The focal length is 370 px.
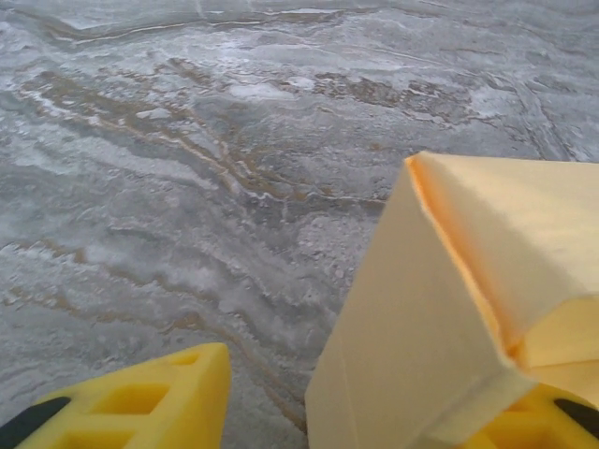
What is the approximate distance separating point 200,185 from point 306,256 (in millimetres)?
60

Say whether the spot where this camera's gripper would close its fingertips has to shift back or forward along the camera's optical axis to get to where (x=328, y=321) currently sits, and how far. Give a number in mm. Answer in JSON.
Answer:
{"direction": "forward", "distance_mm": 58}

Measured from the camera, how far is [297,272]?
0.160 metres

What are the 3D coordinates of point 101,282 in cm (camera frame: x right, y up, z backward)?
(-7.7, -2.2, -13.9)

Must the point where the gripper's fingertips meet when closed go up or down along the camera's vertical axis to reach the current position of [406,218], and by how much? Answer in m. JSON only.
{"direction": "up", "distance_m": 0.036}

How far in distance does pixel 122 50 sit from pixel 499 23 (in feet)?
1.124

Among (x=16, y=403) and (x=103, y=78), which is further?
(x=103, y=78)

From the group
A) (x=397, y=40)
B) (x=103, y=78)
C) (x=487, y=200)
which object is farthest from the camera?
(x=397, y=40)

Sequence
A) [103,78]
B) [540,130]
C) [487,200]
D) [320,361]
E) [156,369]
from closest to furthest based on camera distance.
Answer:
[487,200] → [156,369] → [320,361] → [103,78] → [540,130]

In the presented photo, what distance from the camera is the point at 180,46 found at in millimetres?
229

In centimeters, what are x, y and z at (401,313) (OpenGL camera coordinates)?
(1.7, -1.6, -6.5)

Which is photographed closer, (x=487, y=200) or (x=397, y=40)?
(x=487, y=200)

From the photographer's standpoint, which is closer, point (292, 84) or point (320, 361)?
point (320, 361)

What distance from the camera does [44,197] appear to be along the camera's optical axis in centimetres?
15.3

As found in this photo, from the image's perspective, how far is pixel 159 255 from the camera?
5.91 inches

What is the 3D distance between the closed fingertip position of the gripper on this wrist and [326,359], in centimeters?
1.6

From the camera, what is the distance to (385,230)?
7.4cm

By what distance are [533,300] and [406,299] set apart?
0.077 ft

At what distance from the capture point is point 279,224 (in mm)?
171

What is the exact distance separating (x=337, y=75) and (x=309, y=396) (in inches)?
7.96

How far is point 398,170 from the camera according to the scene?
209 millimetres

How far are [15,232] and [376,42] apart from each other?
26.4cm

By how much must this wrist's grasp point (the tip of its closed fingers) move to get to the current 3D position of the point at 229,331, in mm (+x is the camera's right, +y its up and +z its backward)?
(-30, -6, -47)

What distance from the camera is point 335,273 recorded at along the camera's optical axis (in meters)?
0.163

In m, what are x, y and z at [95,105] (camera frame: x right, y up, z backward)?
(-0.107, 0.062, -0.187)

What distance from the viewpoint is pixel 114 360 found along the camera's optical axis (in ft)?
0.413

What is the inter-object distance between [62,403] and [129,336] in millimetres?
73
